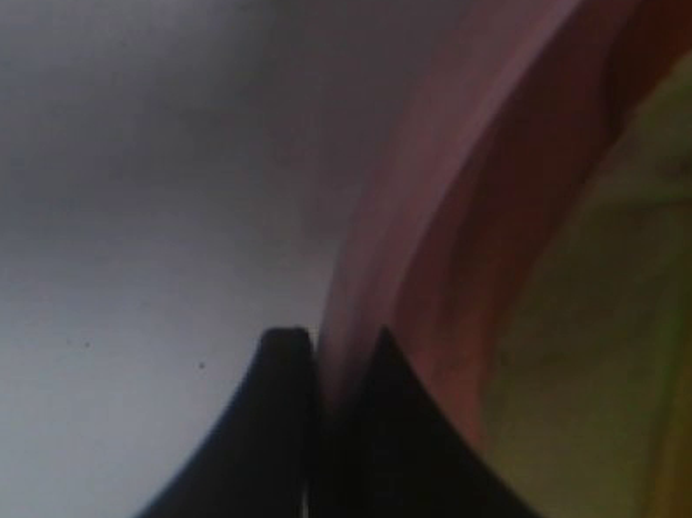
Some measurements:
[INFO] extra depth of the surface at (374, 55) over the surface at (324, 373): 0.025 metres
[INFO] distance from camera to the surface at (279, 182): 0.149 metres
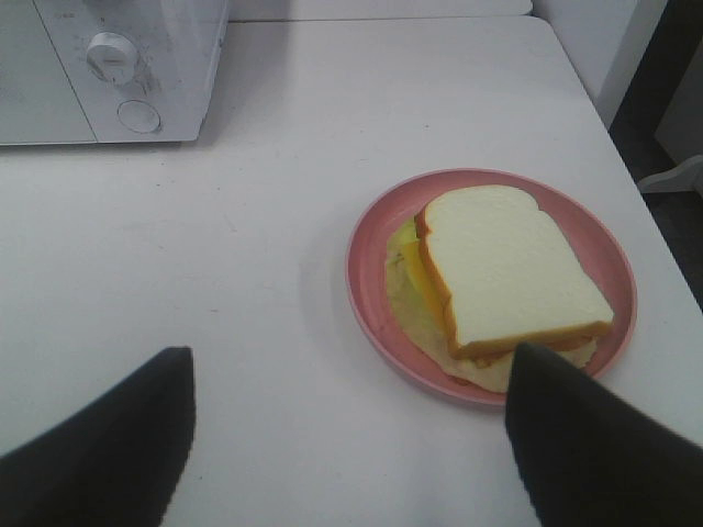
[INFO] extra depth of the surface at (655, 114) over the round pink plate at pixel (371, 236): 1.168 metres
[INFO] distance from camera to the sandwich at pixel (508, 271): 0.375 metres
